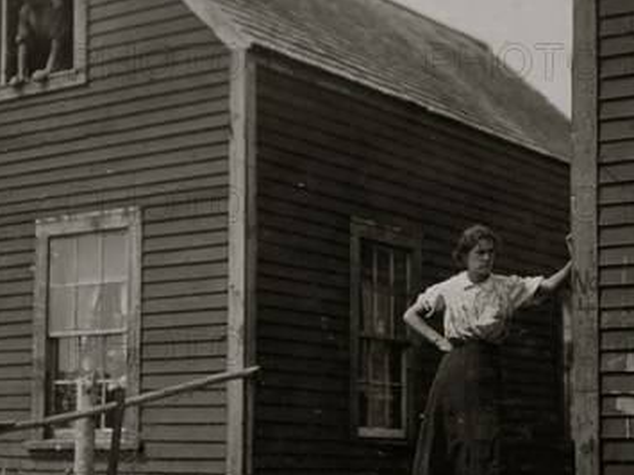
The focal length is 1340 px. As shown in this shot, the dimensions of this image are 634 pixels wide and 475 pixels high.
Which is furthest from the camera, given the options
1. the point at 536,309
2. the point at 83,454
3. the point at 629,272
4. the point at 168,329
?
the point at 536,309

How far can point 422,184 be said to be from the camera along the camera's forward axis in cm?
1376

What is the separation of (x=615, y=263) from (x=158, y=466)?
501 cm

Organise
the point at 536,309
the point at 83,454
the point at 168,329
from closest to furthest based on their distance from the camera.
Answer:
the point at 83,454
the point at 168,329
the point at 536,309

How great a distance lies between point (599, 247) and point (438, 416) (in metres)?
1.39

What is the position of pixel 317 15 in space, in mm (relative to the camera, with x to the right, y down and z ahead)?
(-3, -2431, 14795)

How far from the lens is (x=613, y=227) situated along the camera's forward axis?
8106mm

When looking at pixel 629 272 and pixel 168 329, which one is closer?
pixel 629 272

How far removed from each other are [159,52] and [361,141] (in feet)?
7.11

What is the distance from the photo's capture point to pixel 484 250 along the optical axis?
316 inches

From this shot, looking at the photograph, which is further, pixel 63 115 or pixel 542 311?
pixel 542 311

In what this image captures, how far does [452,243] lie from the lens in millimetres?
14134

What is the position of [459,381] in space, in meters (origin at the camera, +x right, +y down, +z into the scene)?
(0.84, 0.85, 7.99)

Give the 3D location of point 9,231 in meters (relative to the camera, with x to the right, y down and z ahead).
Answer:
(-2.96, -0.06, 12.84)

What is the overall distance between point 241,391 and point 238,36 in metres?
3.03

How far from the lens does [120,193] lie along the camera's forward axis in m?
12.1

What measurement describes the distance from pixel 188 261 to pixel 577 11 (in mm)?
4490

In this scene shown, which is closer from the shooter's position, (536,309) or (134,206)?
(134,206)

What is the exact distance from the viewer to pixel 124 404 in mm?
9535

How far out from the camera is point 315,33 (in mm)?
13626

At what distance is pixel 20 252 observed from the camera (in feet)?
41.8

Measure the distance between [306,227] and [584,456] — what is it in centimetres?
460

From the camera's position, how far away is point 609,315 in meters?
8.07
